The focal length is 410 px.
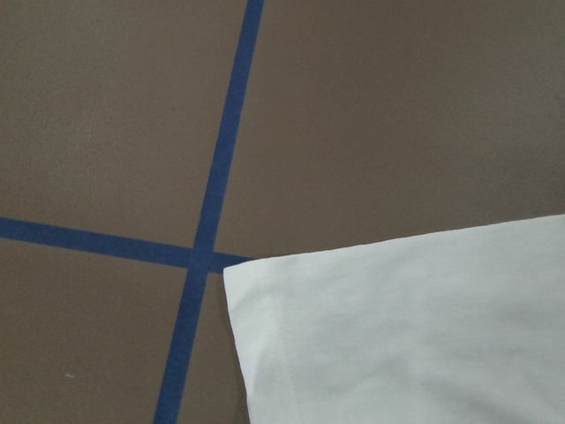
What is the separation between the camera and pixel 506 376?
0.182 metres

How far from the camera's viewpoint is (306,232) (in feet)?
0.663

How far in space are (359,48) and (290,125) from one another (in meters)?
0.065

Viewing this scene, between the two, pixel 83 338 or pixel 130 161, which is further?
pixel 130 161

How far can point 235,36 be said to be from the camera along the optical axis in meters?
0.237

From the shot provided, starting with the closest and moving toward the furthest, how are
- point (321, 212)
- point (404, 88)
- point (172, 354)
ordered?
point (172, 354), point (321, 212), point (404, 88)

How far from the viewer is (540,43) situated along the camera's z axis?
0.791 feet

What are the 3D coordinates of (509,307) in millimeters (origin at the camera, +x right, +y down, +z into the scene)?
(106, 44, 192)

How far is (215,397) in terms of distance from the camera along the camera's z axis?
0.178m

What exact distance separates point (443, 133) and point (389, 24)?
7.6 centimetres

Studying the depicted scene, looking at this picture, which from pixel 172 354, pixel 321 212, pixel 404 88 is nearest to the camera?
pixel 172 354

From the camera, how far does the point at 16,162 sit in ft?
0.686

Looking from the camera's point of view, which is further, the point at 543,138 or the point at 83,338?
the point at 543,138

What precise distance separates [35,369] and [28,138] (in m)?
0.116

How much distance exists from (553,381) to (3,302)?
0.251 metres

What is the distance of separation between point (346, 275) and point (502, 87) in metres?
0.142

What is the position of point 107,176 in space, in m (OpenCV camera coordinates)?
(-0.089, -0.019, 0.208)

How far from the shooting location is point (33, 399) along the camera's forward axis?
176mm

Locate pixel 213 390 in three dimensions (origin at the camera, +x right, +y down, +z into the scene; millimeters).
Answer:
(-30, 77, 179)

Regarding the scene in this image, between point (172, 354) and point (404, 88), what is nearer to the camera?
point (172, 354)

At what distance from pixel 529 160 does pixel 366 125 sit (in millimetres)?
88

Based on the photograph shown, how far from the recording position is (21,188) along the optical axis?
8.07 inches

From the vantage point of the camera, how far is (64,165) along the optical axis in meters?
0.209
